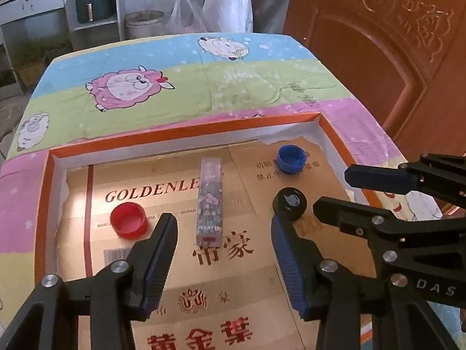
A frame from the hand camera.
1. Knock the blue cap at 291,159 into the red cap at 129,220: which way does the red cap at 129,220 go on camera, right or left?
Left
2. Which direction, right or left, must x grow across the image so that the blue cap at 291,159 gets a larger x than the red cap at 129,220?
Right
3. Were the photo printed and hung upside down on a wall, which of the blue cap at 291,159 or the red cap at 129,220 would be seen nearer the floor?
The blue cap
